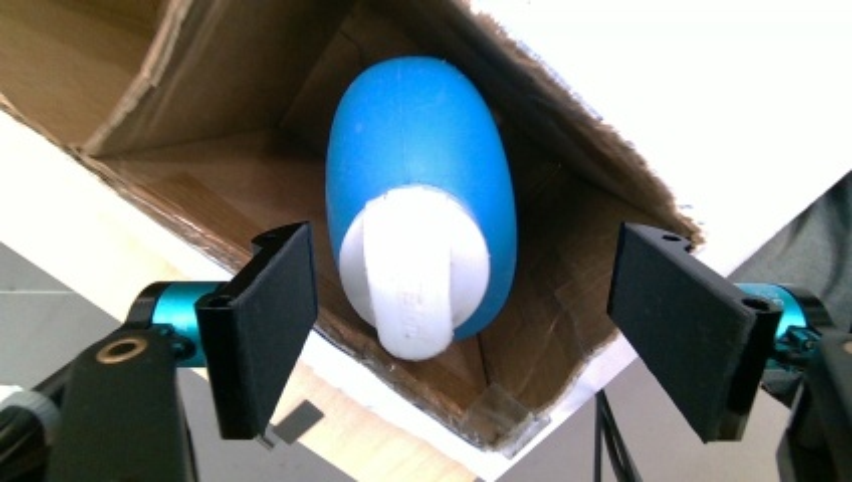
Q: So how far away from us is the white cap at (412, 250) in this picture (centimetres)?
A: Depth: 8.2 centimetres.
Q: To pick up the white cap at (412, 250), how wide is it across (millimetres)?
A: It measures about 33 millimetres.
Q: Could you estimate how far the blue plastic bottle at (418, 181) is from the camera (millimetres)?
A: It's about 101 millimetres away.
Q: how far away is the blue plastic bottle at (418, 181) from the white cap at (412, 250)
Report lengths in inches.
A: Looks like 1.0 inches.
